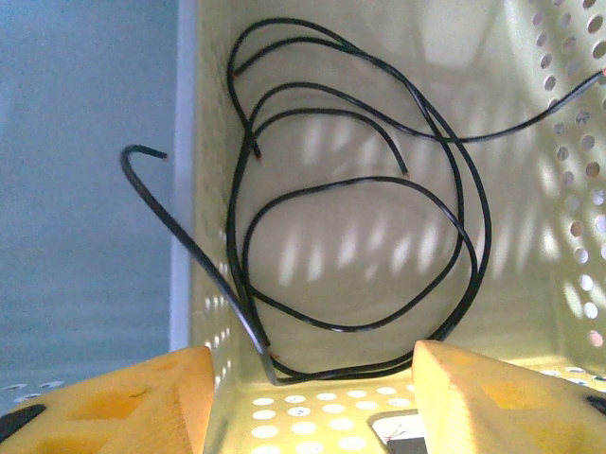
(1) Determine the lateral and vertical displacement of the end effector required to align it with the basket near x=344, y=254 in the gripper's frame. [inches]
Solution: right 0.7 / down 1.2
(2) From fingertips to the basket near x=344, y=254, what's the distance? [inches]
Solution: 4.5
